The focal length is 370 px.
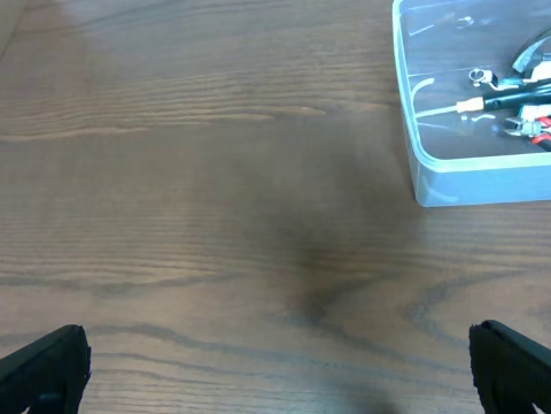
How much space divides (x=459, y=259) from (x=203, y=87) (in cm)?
35.2

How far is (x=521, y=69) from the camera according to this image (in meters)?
0.346

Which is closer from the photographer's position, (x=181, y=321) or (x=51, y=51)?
(x=181, y=321)

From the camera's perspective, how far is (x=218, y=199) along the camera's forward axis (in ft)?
1.300

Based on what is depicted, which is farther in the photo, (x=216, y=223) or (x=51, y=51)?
(x=51, y=51)

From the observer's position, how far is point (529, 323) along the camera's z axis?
0.282m

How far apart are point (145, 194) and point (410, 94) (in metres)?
0.293

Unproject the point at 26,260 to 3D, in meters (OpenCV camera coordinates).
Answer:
(-0.273, 0.059, 0.419)

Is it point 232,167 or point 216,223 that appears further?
point 232,167

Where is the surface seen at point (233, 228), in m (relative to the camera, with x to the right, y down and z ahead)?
(-0.042, 0.021, 0.378)

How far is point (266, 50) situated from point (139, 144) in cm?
19.8

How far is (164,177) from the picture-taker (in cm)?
42.4

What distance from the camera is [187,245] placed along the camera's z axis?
382 millimetres

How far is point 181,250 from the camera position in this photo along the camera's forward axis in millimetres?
381

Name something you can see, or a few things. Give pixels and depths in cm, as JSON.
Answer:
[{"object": "small hammer", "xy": [534, 46], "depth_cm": 33.0}]

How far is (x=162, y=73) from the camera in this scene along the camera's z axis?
1.640 feet

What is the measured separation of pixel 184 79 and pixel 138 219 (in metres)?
0.194

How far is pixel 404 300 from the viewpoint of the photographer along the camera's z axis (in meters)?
0.312
